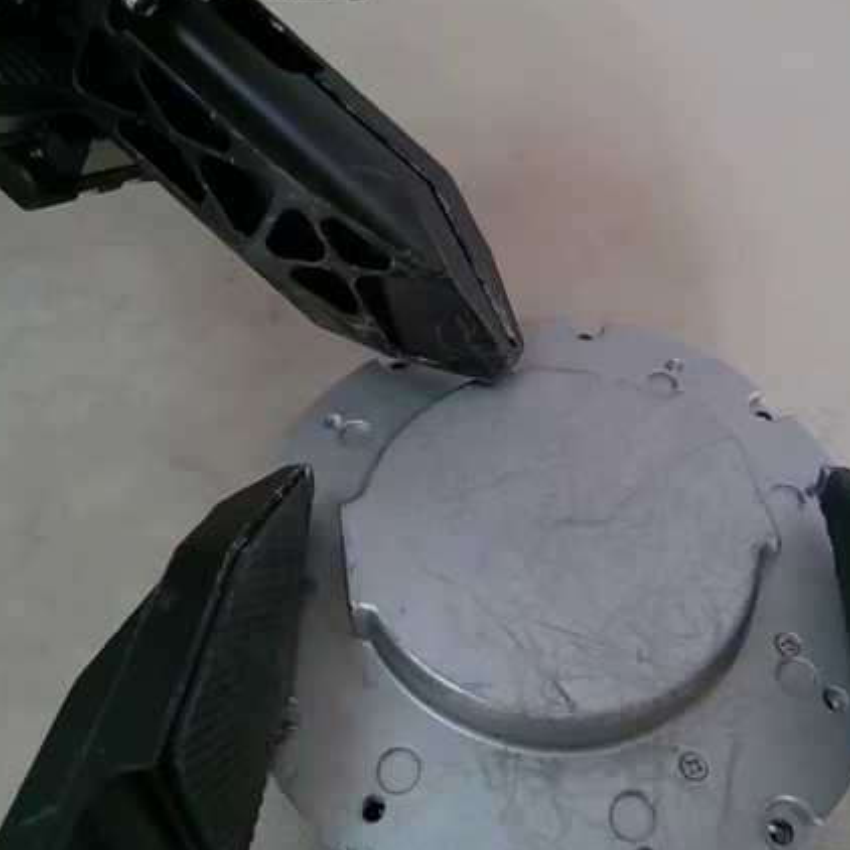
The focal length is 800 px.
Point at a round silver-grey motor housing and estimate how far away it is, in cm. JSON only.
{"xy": [575, 647], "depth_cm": 8.9}
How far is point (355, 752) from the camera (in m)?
0.086
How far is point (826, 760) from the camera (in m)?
0.085
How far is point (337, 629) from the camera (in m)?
0.095
